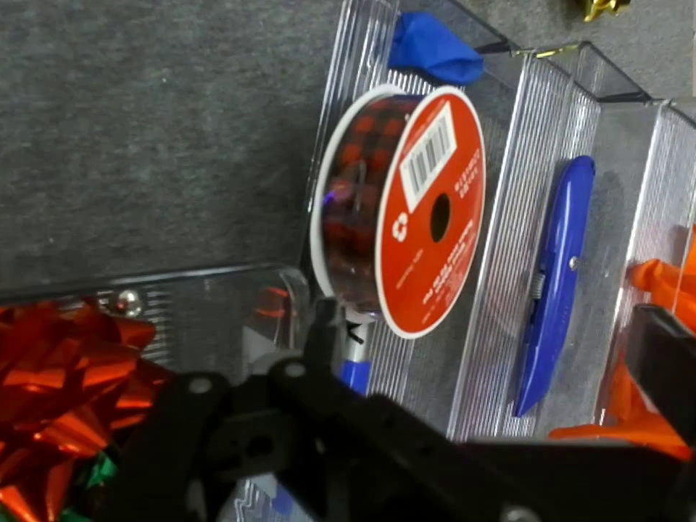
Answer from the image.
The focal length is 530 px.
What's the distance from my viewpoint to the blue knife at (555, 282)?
About 12.3 inches.
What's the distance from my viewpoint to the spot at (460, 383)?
About 12.3 inches.
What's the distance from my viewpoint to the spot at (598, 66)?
About 13.9 inches.
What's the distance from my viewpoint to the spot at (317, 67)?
About 8.8 inches.
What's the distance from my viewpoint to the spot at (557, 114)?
About 13.2 inches.
